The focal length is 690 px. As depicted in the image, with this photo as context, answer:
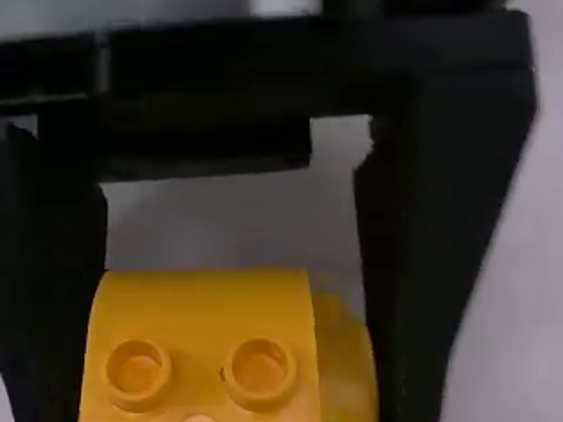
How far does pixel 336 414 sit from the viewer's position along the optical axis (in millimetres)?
112

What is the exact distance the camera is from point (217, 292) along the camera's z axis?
0.343 feet

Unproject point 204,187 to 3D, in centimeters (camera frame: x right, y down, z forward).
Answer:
(-2.2, -0.7, 19.2)

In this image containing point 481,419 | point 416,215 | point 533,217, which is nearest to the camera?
point 416,215

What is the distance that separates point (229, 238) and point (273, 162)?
4.0 centimetres

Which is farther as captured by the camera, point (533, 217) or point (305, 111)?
point (533, 217)

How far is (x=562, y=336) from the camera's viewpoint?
6.63 inches

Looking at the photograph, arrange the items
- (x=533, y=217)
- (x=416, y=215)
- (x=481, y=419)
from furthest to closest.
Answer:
(x=533, y=217) → (x=481, y=419) → (x=416, y=215)

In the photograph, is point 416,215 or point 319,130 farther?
point 319,130

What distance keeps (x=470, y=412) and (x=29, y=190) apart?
0.353 feet

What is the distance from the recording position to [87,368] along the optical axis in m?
0.096

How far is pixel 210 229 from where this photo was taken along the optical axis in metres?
0.184

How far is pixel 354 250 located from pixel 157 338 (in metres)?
0.091

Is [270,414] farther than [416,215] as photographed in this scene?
No

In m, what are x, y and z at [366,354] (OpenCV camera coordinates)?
(0.015, 0.025, 0.124)

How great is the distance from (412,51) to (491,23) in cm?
1.3

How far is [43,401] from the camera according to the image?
0.391 feet

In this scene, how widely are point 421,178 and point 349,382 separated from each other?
3.6cm

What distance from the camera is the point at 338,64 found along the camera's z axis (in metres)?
0.108

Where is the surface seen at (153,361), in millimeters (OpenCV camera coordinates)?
(-18, 21, 96)

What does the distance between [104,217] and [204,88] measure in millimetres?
61

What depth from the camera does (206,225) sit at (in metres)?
0.185

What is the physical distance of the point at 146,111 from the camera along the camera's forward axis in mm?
110
